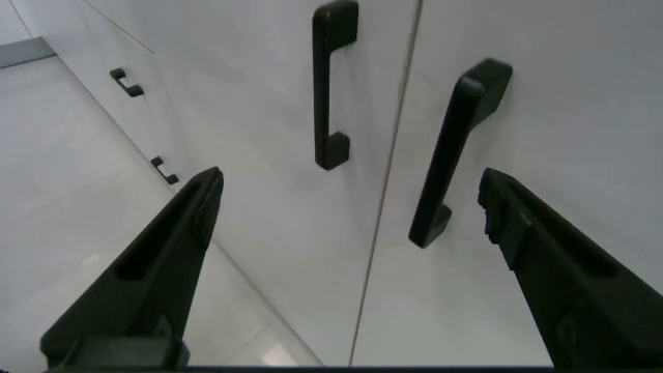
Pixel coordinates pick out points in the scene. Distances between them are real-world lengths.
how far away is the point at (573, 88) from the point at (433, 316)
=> 175 mm
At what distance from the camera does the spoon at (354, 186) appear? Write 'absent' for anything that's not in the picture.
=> absent
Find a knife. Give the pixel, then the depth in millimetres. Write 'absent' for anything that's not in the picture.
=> absent
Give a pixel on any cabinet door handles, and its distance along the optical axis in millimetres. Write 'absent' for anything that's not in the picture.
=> (321, 85), 174 mm
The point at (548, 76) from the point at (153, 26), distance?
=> 428 mm
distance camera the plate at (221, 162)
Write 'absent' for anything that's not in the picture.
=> absent
